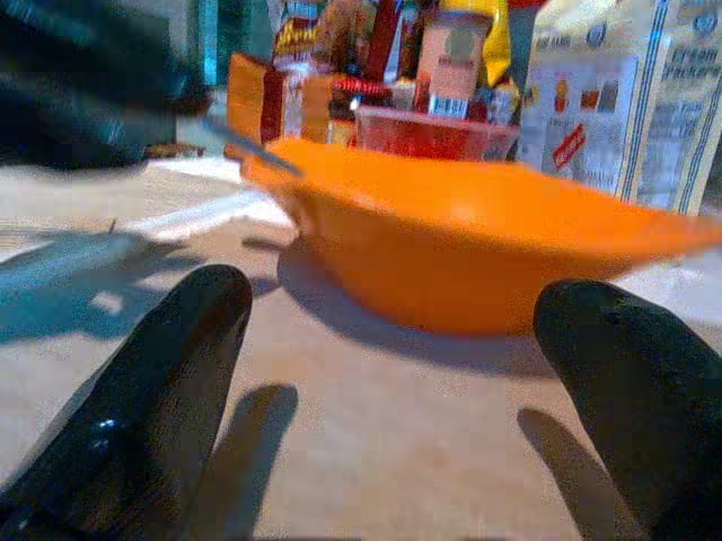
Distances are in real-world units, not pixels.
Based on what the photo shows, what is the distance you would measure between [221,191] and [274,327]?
0.807 ft

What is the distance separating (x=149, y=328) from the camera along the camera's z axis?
0.072 m

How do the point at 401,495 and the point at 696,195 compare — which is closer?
the point at 401,495

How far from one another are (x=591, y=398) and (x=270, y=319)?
0.122 meters

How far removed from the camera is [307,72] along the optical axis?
0.484m

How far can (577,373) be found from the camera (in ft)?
0.285

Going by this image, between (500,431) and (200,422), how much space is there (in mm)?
89

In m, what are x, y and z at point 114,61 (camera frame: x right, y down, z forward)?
(-0.061, -0.050, 0.111)

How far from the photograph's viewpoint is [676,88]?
297 mm

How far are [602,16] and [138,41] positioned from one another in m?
0.322

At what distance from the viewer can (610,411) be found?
0.077 metres

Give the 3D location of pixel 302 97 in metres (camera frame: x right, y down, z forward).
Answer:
(-0.063, -0.179, 0.485)

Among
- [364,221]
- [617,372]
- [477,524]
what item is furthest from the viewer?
[364,221]

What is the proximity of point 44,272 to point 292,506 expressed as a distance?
0.162m

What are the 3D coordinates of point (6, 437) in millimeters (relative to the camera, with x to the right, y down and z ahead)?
(-84, 41, 107)

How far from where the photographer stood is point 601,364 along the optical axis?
0.256 ft

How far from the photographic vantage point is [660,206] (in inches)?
12.91

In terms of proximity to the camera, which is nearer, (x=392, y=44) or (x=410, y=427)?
(x=410, y=427)

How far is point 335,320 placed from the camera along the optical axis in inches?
7.17

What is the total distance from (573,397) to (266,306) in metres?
0.127

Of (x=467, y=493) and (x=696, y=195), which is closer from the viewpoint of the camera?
(x=467, y=493)

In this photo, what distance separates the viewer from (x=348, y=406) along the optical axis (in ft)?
0.435

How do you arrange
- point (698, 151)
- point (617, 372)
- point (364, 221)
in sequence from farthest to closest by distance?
point (698, 151) > point (364, 221) > point (617, 372)
